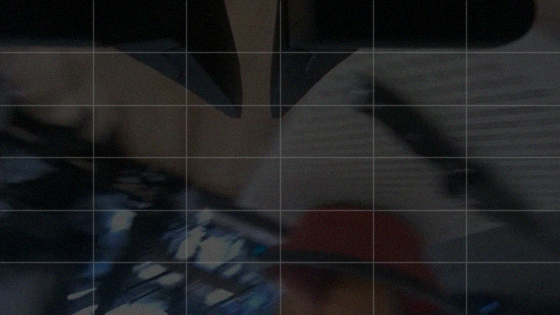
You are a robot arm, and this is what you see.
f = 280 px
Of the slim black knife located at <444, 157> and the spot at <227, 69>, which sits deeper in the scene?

slim black knife located at <444, 157>

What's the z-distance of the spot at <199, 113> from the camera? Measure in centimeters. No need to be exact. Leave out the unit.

45

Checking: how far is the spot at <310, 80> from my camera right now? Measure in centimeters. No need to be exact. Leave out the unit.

7

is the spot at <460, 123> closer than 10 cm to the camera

No

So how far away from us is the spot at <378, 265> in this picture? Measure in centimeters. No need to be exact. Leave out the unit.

22

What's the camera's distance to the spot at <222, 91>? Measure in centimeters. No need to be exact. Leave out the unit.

8

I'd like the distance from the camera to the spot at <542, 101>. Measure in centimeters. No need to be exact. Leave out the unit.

16

